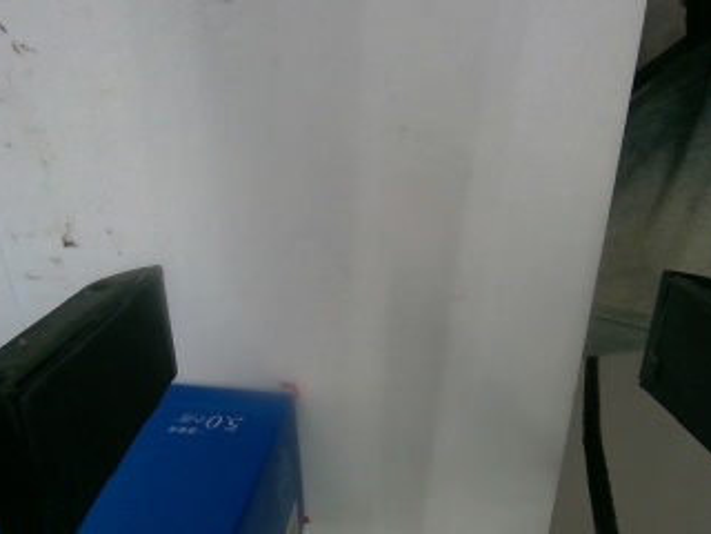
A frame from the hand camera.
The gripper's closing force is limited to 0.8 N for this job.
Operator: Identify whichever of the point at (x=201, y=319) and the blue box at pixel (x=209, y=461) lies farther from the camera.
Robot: the point at (x=201, y=319)
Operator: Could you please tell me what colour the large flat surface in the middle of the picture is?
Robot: The large flat surface is white, looking slightly grey in the dim light.
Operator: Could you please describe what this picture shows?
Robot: The picture shows a blue box with pale printing on a whitish, slightly marked surface, with dark gripper fingers at the left and right edges.
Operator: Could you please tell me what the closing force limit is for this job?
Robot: 0.8 N
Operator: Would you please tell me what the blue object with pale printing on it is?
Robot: It is a box.
